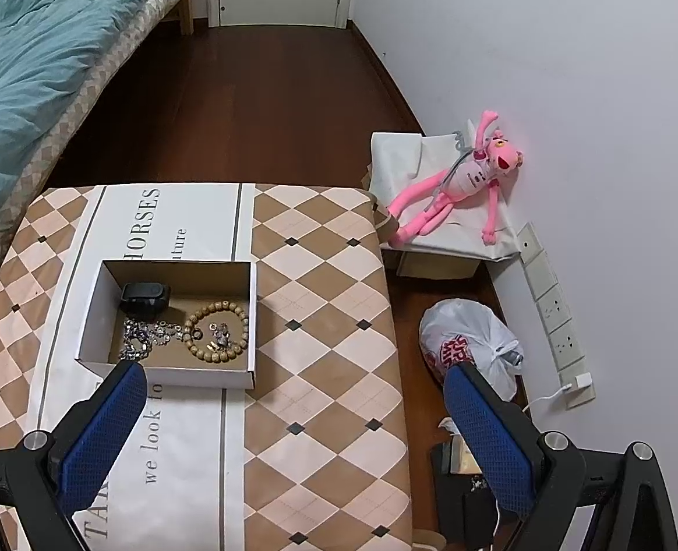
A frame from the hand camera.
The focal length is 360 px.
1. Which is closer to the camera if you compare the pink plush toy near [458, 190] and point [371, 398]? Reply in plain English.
Between point [371, 398] and the pink plush toy near [458, 190], the nearer to the camera turns out to be point [371, 398].
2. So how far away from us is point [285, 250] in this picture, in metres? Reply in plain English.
The z-distance from the camera to point [285, 250] is 0.464 metres.
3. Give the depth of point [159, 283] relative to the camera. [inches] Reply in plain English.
Point [159, 283] is at a depth of 14.8 inches.
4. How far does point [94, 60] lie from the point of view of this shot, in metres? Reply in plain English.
Along the camera's viewing axis, point [94, 60] is 0.659 metres out.
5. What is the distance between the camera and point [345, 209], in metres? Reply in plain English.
Point [345, 209] sits 0.519 metres from the camera.
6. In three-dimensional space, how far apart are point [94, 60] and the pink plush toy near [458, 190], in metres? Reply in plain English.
From point [94, 60] to the pink plush toy near [458, 190] it is 1.031 metres.
